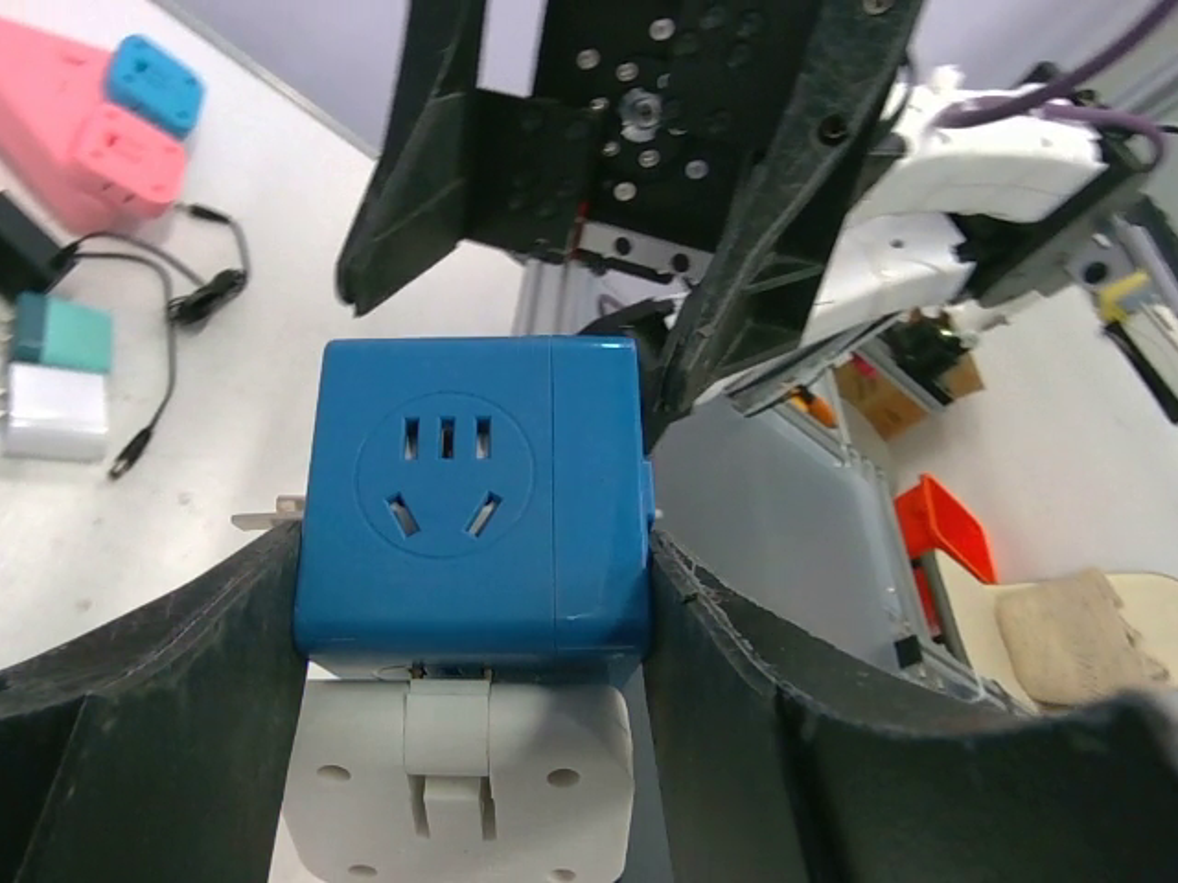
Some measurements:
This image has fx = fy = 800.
The distance separating the blue plastic cube socket @ (477,519) and the pink socket block @ (23,74) is roughly 47.6 cm.
The blue plastic cube socket @ (477,519) measures 5.8 cm across.
Of the pink socket block @ (23,74) and the blue plastic cube socket @ (477,519), the lower depth value goes to the blue plastic cube socket.
